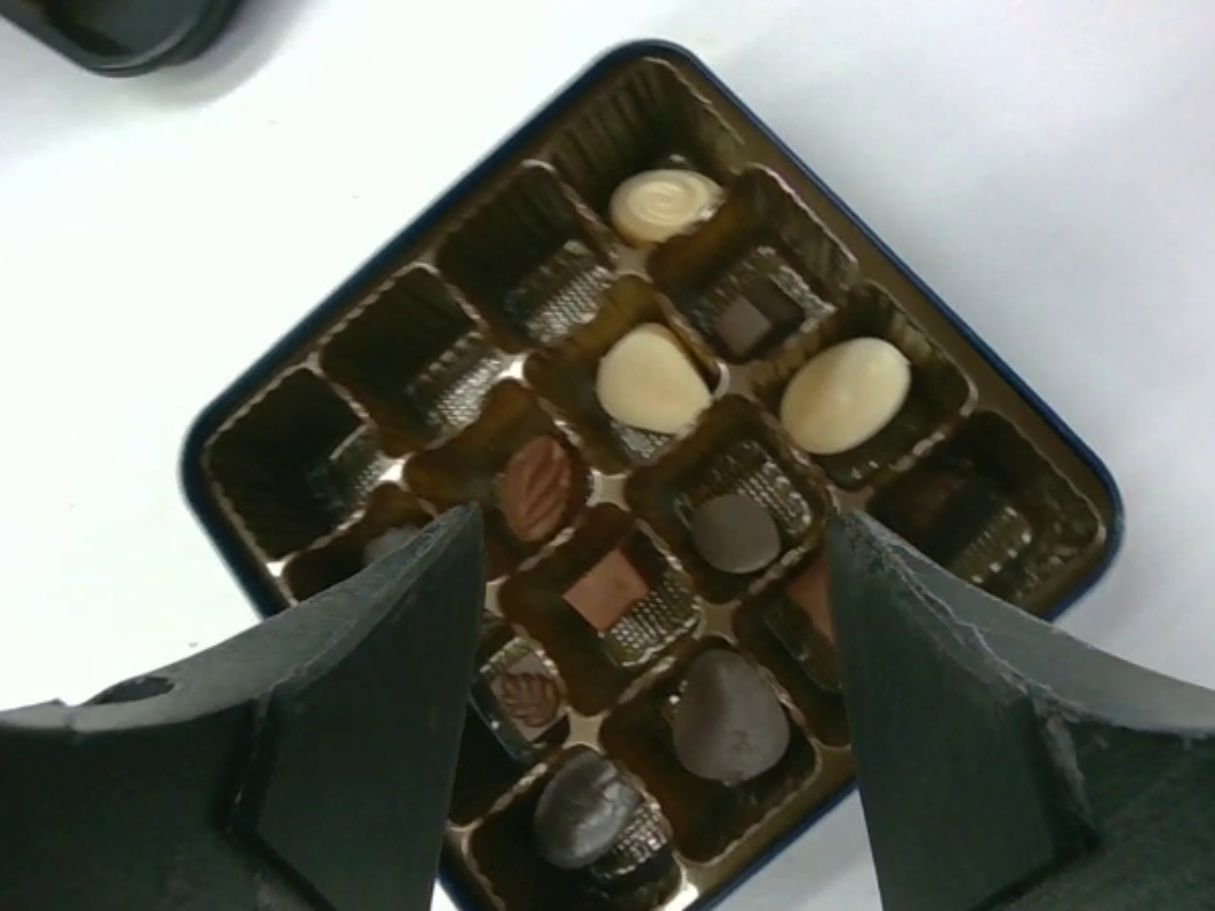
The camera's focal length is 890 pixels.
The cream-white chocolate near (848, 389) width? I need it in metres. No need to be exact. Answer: 0.04
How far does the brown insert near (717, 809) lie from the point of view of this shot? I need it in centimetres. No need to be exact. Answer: 23
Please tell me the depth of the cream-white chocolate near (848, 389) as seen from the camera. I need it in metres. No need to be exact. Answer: 0.24
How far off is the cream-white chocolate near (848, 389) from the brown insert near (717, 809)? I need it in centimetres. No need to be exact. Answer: 12
